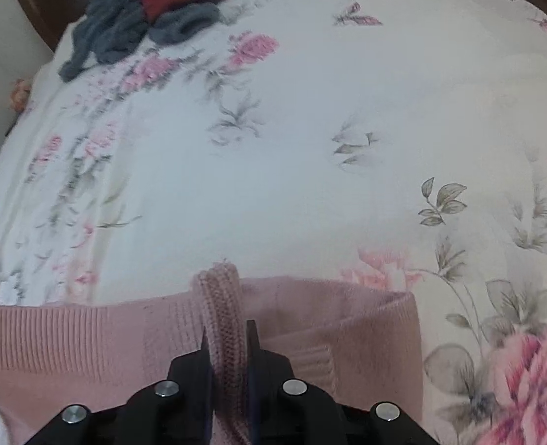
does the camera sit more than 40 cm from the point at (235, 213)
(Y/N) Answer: N
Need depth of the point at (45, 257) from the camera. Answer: 38.8 cm or so.
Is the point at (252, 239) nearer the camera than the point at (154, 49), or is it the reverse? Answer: Going with the point at (252, 239).
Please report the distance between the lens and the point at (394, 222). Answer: Depth: 22.7 cm.
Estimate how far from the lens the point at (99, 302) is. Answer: Around 30.8 cm.
